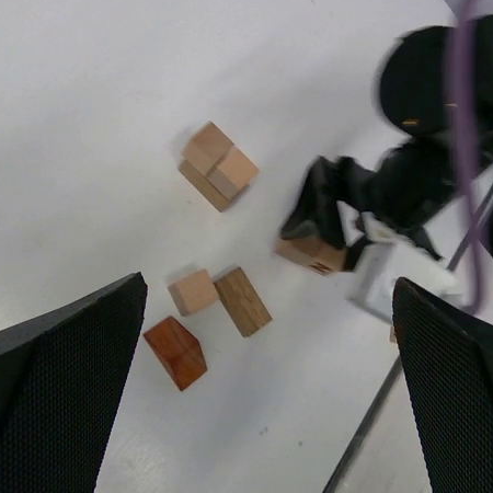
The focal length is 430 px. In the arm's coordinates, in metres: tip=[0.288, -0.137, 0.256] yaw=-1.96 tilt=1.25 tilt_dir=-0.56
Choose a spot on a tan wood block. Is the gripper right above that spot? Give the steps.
Tan wood block: at (210, 145)
Going straight down, the gripper lands at: (149, 336)
Offset right in the picture ≈ 0.026 m
Offset up in the picture ≈ 0.156 m
Picture right, in the arm's axes = (cos(yaw), sin(yaw)) = (cos(-1.96), sin(-1.96)) = (-0.379, -0.925)
Picture up, in the arm's axes = (-sin(yaw), cos(yaw)) = (0.925, -0.379)
Move = offset right × picture right + offset up × picture up = 0.026 × (-0.379, -0.925) + 0.156 × (0.925, -0.379) = (0.134, -0.083) m
Goal = tip + move = (0.288, -0.137) + (0.134, -0.083) = (0.422, -0.220) m
Length of the move = √(0.134² + (-0.083)²) = 0.158 m
Lined up (within 0.02 m)? 0.158 ≥ 0.02, so no
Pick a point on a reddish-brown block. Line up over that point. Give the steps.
Reddish-brown block: at (176, 347)
Going straight down, the gripper lands at: (149, 336)
Offset right in the picture ≈ 0.021 m
Offset up in the picture ≈ -0.009 m
Picture right, in the arm's axes = (cos(yaw), sin(yaw)) = (cos(-1.96), sin(-1.96)) = (-0.379, -0.925)
Picture up, in the arm's axes = (-sin(yaw), cos(yaw)) = (0.925, -0.379)
Move = offset right × picture right + offset up × picture up = 0.021 × (-0.379, -0.925) + (-0.009) × (0.925, -0.379) = (-0.016, -0.016) m
Goal = tip + move = (0.288, -0.137) + (-0.016, -0.016) = (0.272, -0.153) m
Length of the move = √((-0.016)² + (-0.016)²) = 0.023 m
Lined up before the move (within 0.02 m)? 0.023 ≥ 0.02, so no
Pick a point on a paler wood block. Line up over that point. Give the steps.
Paler wood block: at (242, 301)
Going straight down, the gripper lands at: (149, 336)
Offset right in the picture ≈ 0.080 m
Offset up in the picture ≈ 0.035 m
Picture right, in the arm's axes = (cos(yaw), sin(yaw)) = (cos(-1.96), sin(-1.96)) = (-0.379, -0.925)
Picture up, in the arm's axes = (-sin(yaw), cos(yaw)) = (0.925, -0.379)
Move = offset right × picture right + offset up × picture up = 0.080 × (-0.379, -0.925) + 0.035 × (0.925, -0.379) = (0.002, -0.087) m
Goal = tip + move = (0.288, -0.137) + (0.002, -0.087) = (0.290, -0.224) m
Length of the move = √(0.002² + (-0.087)²) = 0.087 m
Lined up before the move (within 0.02 m)? 0.087 ≥ 0.02, so no
